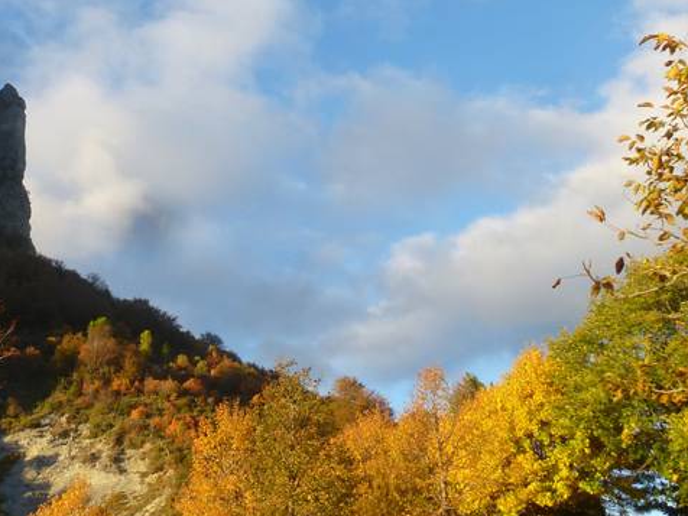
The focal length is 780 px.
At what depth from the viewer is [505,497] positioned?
41.0 meters

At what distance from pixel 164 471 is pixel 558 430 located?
30.4m

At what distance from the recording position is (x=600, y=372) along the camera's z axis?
3958cm

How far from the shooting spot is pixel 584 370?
40.7 meters

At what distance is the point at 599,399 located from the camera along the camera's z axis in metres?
39.5

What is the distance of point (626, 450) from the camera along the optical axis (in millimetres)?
40187

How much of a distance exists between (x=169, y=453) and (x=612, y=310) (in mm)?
34632

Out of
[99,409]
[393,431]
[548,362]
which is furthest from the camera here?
[99,409]

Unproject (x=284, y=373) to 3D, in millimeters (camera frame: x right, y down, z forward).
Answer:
(-2334, 4268, 29340)

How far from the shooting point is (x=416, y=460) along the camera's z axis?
136ft

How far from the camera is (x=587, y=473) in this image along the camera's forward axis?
137 feet

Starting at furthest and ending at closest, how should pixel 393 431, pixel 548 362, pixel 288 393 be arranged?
pixel 393 431 > pixel 548 362 > pixel 288 393

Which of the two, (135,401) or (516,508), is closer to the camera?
(516,508)

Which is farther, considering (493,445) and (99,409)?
(99,409)

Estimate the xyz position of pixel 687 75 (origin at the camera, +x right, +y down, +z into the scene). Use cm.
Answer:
(335, -183, 822)

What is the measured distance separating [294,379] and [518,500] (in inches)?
664

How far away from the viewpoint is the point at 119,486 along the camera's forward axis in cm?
5766

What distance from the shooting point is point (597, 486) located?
134 ft

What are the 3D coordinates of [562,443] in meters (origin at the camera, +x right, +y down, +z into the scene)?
(10.96, 9.40, 43.02)

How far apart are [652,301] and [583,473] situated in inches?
390

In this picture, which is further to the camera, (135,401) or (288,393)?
(135,401)

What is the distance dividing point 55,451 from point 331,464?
37.8 m

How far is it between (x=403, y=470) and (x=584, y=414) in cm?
1025
